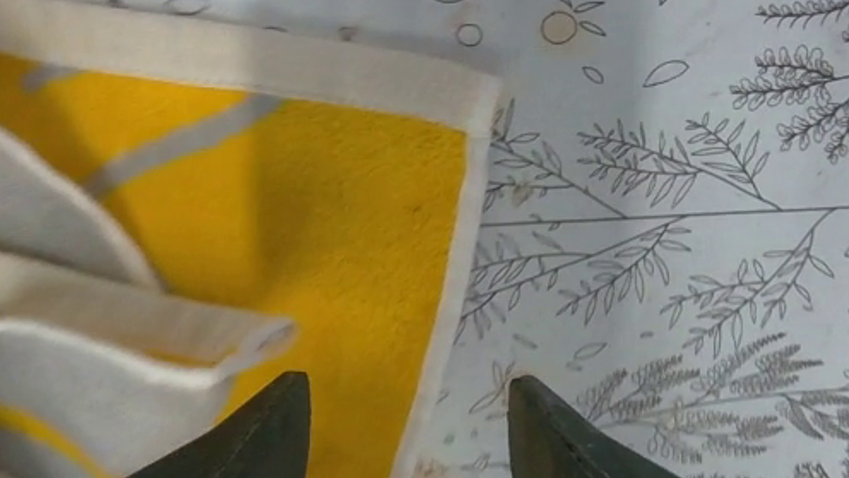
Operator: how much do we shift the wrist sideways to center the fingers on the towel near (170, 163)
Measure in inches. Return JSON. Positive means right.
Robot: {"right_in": -2.5}
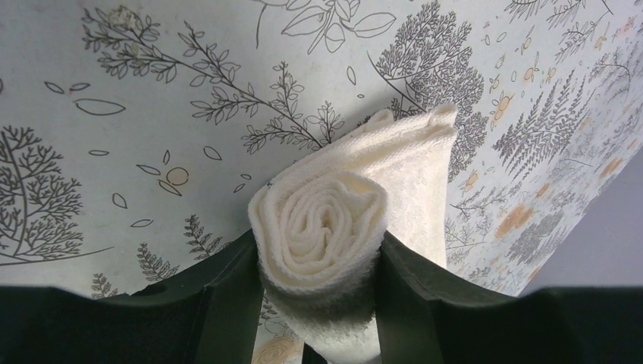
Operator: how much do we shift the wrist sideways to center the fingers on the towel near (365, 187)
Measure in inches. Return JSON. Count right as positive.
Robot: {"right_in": 0.8}
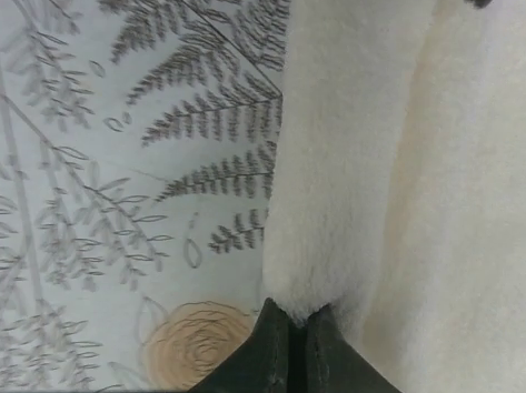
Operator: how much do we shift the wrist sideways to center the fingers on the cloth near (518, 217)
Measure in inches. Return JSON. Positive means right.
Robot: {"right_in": 2.9}
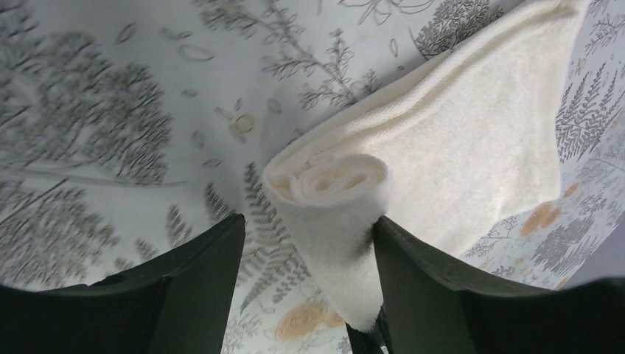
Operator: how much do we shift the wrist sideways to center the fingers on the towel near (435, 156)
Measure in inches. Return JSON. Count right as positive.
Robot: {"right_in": 2.9}
